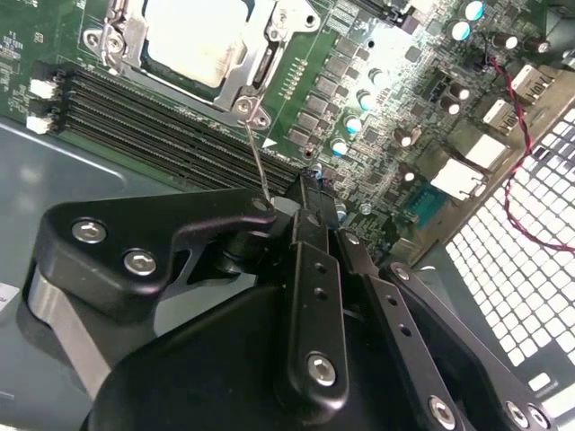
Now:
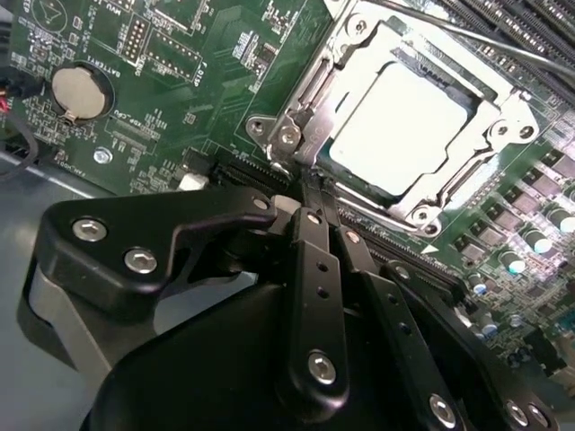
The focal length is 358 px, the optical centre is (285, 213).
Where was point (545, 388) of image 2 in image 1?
hidden
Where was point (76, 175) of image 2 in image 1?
out of view
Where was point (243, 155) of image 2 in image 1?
[90, 67]
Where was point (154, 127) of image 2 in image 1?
[13, 47]
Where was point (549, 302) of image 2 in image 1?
[390, 187]
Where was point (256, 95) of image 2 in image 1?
[84, 11]
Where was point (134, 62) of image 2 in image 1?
out of view
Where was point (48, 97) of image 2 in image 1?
out of view
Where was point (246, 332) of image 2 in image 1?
on the gripper
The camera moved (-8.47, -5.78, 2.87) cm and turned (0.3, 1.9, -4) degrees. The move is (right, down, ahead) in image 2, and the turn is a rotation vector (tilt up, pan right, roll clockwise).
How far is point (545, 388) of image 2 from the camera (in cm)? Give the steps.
In image 1: hidden, so can't triangulate
Estimated depth ≈ 19.5 cm
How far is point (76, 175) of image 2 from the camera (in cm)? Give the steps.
In image 1: out of view, so can't triangulate
Estimated depth ≈ 16.1 cm
